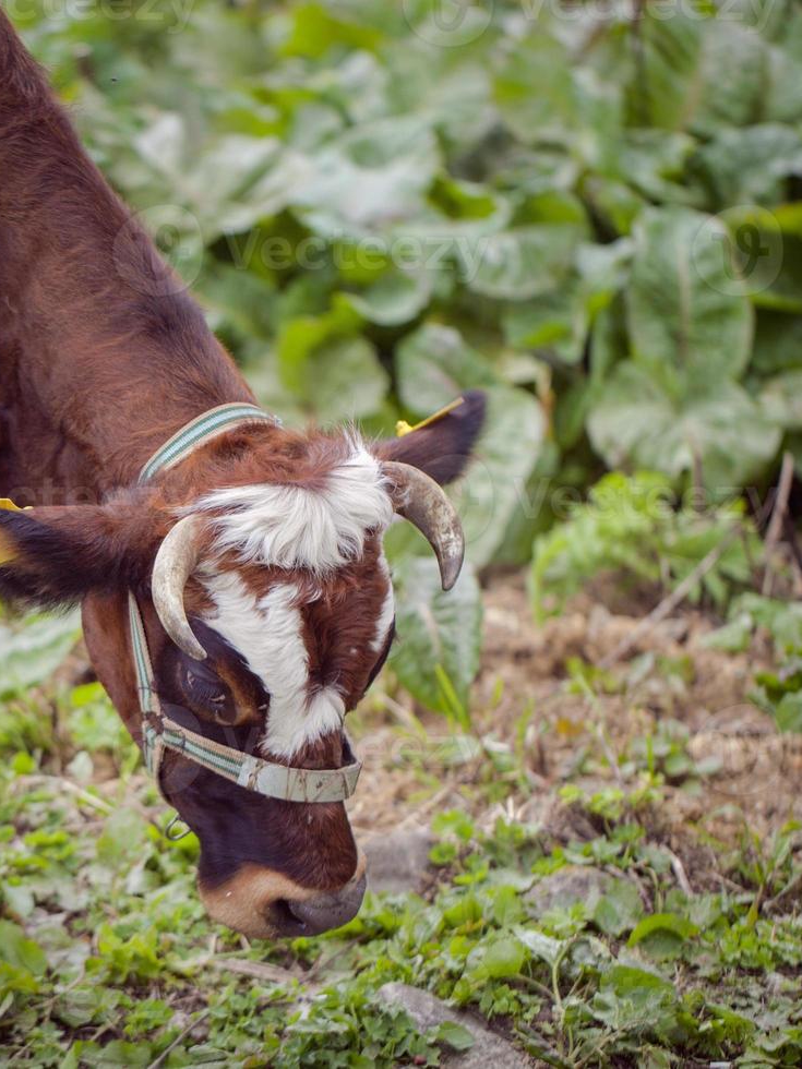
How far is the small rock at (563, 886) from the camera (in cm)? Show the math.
Edges: (528, 891), (610, 882)
True span ~ 23.2 cm
Span in the image = sqrt((610 - 528)**2 + (891 - 882)**2) = 82 px
Focal length ~ 1270 px
Depth = focal length * true span / span in the image = 1270 * 23.2 / 82 = 359.3 cm
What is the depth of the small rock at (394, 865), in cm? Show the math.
Edges: (361, 841), (436, 841)
True span ~ 22.5 cm
Span in the image = 436 - 361 = 75 px
Depth = focal length * true span / span in the image = 1270 * 22.5 / 75 = 381.0 cm
